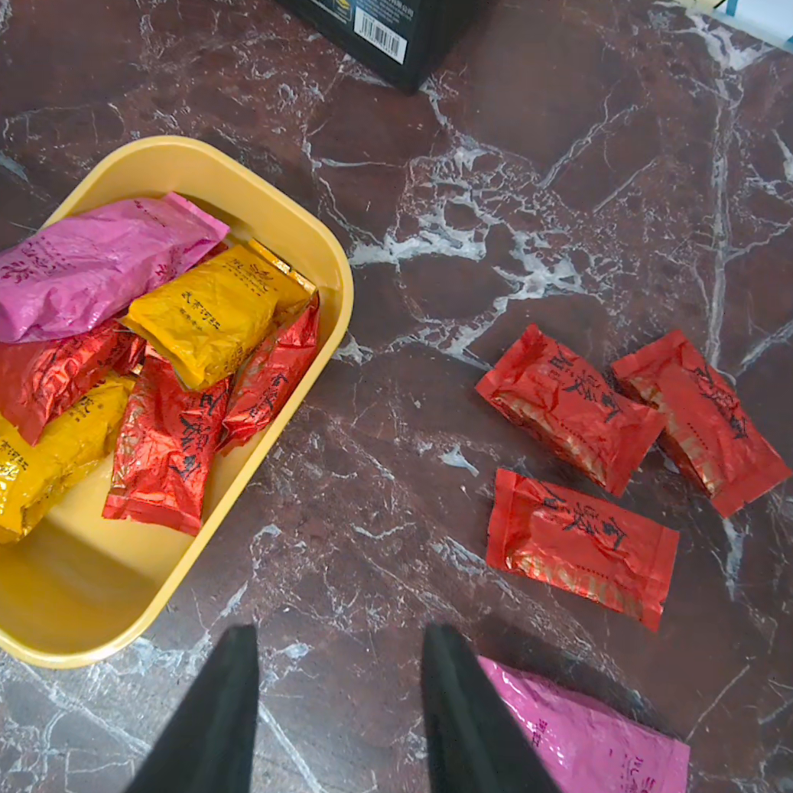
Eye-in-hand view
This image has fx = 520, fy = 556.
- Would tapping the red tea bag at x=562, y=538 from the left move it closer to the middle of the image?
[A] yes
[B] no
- [B]
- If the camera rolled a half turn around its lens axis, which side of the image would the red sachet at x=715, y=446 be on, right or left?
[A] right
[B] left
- [B]
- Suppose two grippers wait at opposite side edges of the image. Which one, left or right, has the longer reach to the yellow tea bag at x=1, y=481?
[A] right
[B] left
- [A]
